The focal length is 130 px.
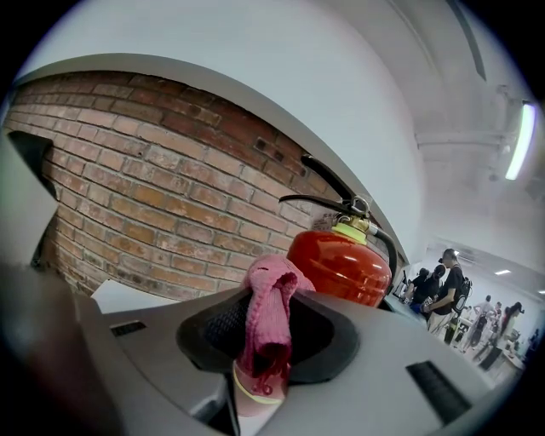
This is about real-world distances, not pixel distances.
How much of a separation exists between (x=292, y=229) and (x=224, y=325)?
47.7 centimetres

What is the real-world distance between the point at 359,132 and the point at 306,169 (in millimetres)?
279

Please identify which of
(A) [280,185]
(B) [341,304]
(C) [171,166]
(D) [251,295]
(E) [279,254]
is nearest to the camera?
(B) [341,304]

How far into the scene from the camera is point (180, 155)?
313mm

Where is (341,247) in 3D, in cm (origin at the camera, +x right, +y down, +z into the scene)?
(7.1, 2.3, 11.8)

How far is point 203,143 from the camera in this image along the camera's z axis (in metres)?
0.334

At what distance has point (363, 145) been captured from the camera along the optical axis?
418 millimetres

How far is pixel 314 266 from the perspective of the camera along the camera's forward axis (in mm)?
131

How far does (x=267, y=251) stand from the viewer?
0.497m

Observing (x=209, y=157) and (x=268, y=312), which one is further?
(x=209, y=157)

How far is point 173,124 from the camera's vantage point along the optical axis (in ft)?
0.919

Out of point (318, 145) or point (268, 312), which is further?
point (318, 145)

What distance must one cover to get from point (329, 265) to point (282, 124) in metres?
0.409

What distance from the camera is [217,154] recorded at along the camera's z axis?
35.8 cm

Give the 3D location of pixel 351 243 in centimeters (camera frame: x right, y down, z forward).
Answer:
(8.5, 2.0, 12.2)

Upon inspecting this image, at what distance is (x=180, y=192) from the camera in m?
0.335

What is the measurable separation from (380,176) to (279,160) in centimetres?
52.2

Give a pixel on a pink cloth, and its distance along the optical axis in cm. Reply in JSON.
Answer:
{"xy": [270, 311], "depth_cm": 8.4}
